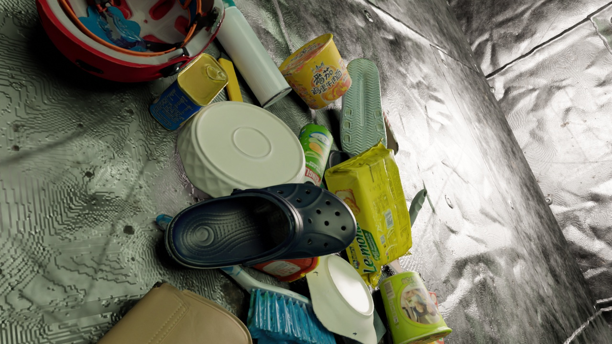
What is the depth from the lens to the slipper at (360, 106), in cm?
100.1
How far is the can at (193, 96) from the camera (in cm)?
64.9
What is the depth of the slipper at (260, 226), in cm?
55.5
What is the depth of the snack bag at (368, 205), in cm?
81.9
